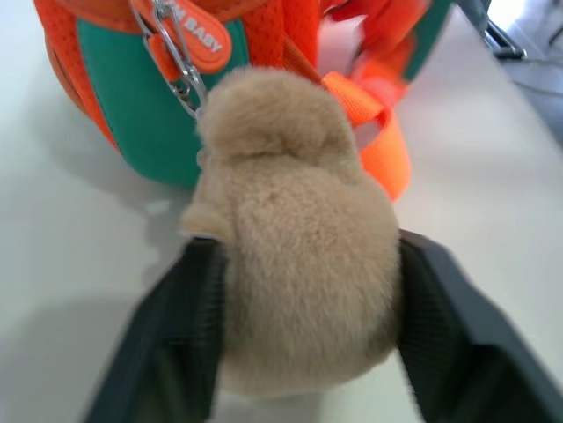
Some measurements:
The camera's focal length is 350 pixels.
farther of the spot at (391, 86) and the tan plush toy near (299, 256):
the spot at (391, 86)
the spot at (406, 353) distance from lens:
7.6 cm
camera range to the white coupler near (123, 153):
not in this picture
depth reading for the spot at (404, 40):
17.6 cm
